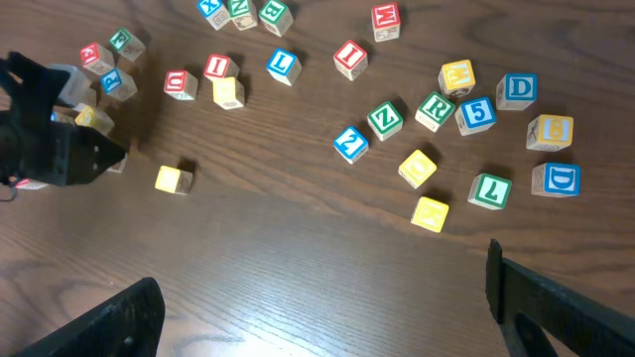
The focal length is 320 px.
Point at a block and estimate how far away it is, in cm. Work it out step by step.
Location: (550, 128)
Edges: (549, 115), (549, 151)
Size in the image = 151 - 115 = 36 px
Real size ≈ 3.7 cm
Depth = focal length · real size / size in the image = 320 · 3.7 / 36 = 32.9 cm
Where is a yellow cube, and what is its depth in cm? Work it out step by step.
Location: (431, 212)
Edges: (416, 209), (444, 219)
Size in the image = √((444 - 416)² + (219 - 209)²) = 30 px
Real size ≈ 3.1 cm
Depth = focal length · real size / size in the image = 320 · 3.1 / 30 = 33.1 cm
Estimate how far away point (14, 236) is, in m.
0.488
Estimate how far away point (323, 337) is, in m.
0.373
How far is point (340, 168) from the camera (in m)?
0.398
